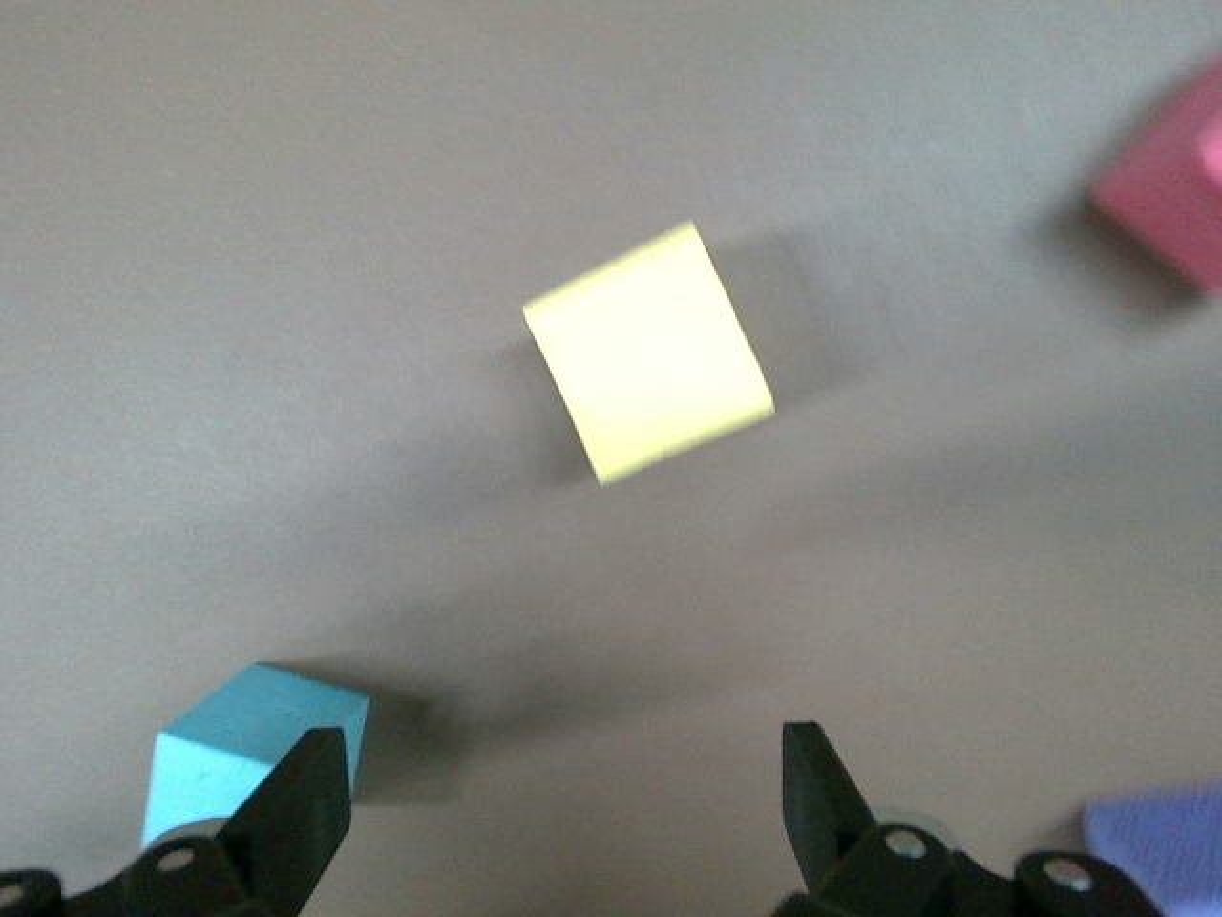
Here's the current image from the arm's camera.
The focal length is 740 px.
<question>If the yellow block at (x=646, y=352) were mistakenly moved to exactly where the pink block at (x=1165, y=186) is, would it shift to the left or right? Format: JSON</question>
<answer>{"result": "right"}</answer>
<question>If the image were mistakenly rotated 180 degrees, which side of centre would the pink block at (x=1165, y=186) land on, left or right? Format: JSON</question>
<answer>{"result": "left"}</answer>
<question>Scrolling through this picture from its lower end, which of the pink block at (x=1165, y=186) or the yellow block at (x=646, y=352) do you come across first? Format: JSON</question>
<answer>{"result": "the yellow block"}</answer>
